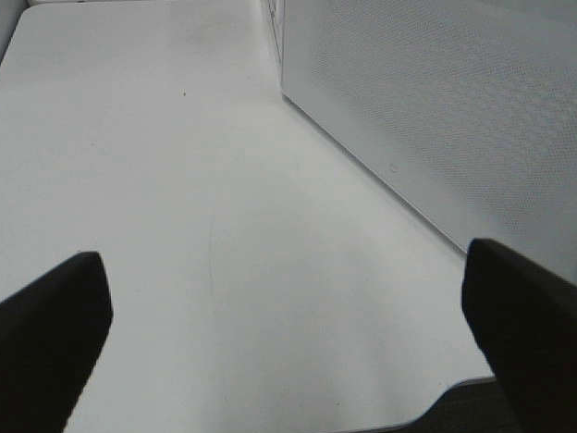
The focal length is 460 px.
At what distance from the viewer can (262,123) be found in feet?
1.694

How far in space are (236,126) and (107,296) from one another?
16.09 inches

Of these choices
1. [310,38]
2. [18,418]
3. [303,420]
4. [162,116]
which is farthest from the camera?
[162,116]

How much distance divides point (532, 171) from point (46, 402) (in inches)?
12.16

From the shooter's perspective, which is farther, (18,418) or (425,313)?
(425,313)

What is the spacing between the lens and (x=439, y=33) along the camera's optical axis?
319 millimetres

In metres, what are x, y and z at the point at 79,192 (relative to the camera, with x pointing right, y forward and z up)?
(-0.204, 0.448, 0.023)

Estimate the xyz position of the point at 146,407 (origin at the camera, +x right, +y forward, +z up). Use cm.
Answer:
(-10.0, 33.0, -13.4)

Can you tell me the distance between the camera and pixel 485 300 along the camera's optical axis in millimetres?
114

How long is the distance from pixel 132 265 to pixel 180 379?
0.112 meters

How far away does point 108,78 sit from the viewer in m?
0.562

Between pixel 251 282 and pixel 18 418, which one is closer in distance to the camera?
pixel 18 418

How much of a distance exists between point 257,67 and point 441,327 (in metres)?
0.387

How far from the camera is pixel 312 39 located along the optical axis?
0.445 metres

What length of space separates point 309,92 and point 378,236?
17.8 centimetres

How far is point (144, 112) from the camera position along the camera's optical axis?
1.719ft

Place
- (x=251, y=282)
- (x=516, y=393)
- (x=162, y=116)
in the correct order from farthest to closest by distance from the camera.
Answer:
1. (x=162, y=116)
2. (x=251, y=282)
3. (x=516, y=393)

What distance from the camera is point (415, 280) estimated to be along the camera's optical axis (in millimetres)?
397

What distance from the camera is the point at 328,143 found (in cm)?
49.9

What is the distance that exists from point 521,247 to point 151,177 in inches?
13.39

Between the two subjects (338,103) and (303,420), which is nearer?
(303,420)

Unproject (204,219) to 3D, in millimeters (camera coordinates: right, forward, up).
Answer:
(-79, 431, -3)

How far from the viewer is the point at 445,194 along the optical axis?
0.390 m
